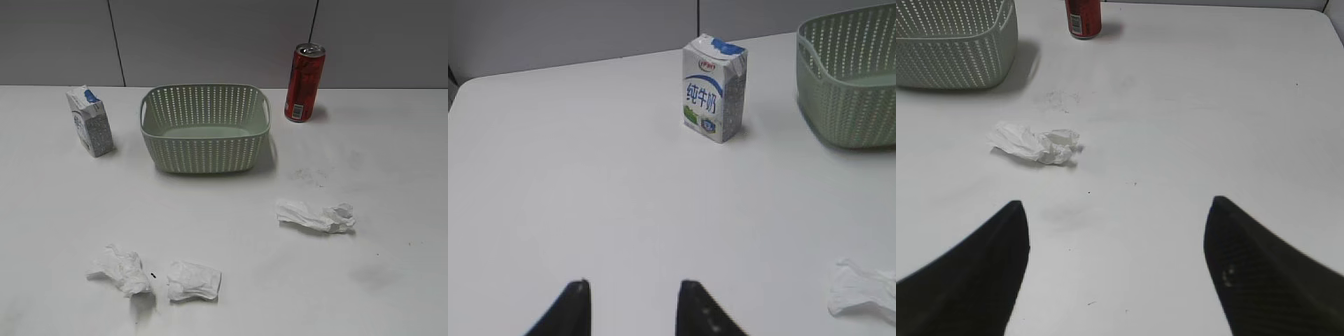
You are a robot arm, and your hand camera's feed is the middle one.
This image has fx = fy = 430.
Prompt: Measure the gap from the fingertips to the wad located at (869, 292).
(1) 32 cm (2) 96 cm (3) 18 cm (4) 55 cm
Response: (1) 32 cm

